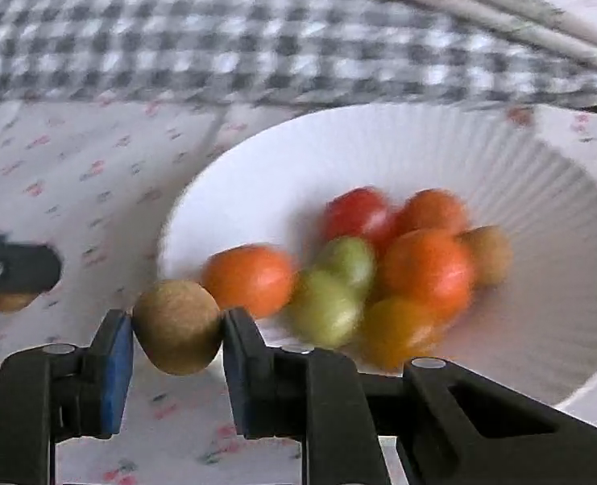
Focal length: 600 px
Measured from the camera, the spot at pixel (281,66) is 40.6 centimeters away.
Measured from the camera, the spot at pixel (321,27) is 41.5 centimeters away.
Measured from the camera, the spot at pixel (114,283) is 29.2 centimeters away.
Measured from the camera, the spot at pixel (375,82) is 38.9 centimeters away.
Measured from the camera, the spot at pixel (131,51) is 43.0 centimeters away.
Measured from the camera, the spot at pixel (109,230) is 32.6 centimeters away.
